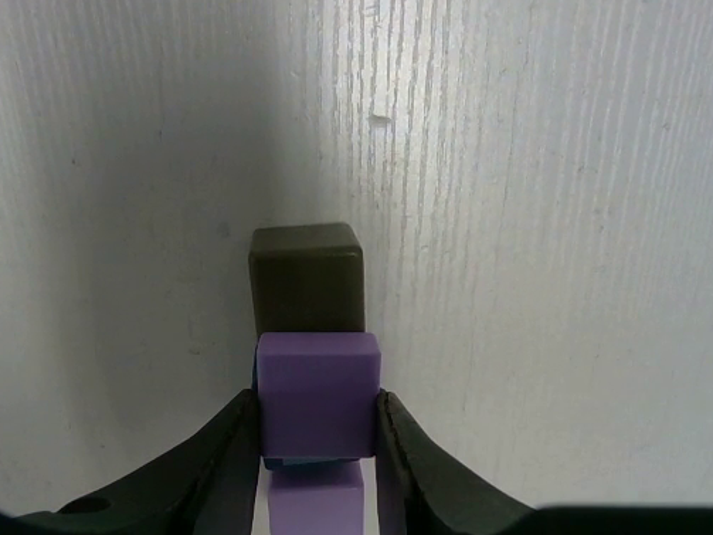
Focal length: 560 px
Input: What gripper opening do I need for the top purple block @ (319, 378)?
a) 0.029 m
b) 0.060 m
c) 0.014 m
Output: a
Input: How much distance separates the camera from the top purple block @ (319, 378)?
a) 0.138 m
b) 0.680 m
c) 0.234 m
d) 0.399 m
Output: a
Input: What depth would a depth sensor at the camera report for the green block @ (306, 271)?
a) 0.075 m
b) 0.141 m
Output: b
